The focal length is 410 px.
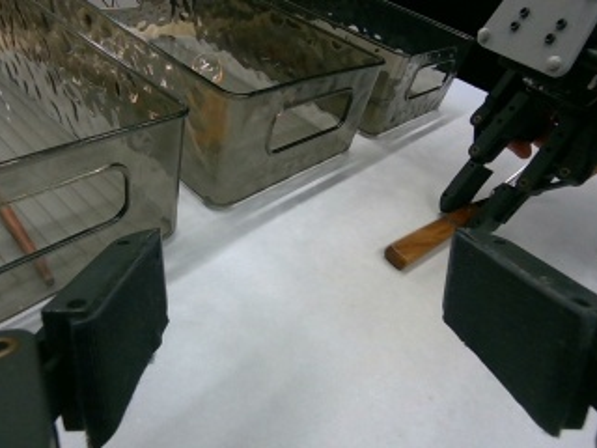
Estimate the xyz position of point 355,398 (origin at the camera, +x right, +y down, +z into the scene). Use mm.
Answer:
(25, 77, 179)

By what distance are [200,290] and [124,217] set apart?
5.2 centimetres

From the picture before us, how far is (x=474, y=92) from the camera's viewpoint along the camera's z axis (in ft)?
1.76

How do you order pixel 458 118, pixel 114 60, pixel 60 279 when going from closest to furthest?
pixel 60 279, pixel 114 60, pixel 458 118

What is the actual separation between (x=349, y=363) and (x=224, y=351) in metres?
0.06

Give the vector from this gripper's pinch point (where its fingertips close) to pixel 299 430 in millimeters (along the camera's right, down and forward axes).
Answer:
(-2, 75, 49)

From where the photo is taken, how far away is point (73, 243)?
16.6 centimetres

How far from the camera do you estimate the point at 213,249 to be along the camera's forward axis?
0.736 feet

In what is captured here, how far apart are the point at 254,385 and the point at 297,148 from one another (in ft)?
0.52

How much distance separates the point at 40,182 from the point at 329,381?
0.14m

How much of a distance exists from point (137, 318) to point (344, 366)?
0.13 metres

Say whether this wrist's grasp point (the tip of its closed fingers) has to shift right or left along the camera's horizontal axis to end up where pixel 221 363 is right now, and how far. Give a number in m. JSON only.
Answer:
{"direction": "left", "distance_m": 0.037}

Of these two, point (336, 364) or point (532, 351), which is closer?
point (532, 351)

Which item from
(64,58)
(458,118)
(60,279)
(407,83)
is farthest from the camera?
(458,118)

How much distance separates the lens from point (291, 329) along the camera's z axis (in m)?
0.20

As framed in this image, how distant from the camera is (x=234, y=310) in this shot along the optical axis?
0.648 ft

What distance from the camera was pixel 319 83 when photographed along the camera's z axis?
0.810ft

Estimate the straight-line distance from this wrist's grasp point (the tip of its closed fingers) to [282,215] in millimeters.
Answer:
148

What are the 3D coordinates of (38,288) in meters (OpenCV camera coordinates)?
(-0.110, 0.027, 0.164)

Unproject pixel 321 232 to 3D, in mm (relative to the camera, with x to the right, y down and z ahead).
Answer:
(14, 5, 258)

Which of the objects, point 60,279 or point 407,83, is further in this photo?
point 407,83

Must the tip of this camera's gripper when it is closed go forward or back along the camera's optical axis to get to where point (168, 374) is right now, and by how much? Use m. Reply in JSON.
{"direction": "forward", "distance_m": 0.052}

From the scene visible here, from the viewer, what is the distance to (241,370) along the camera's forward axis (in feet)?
0.57

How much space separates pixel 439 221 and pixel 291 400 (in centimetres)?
16.3

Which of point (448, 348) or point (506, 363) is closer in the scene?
point (506, 363)

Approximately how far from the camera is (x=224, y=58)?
1.338 ft

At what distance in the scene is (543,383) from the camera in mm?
77
